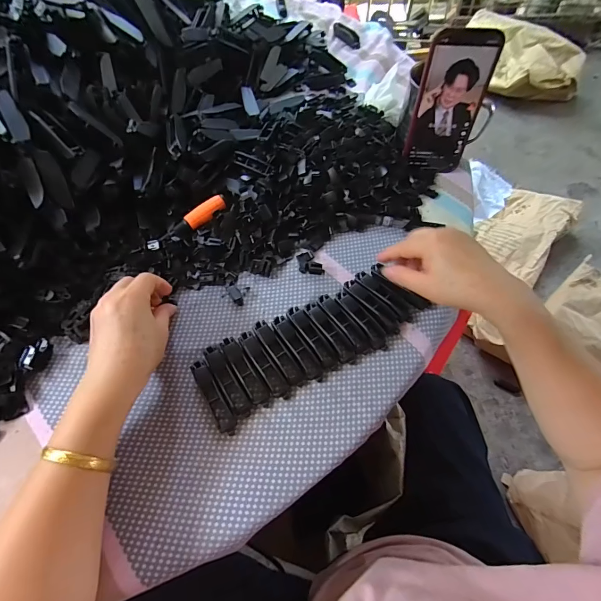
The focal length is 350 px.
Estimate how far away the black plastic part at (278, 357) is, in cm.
35.0
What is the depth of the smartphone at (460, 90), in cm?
42.9
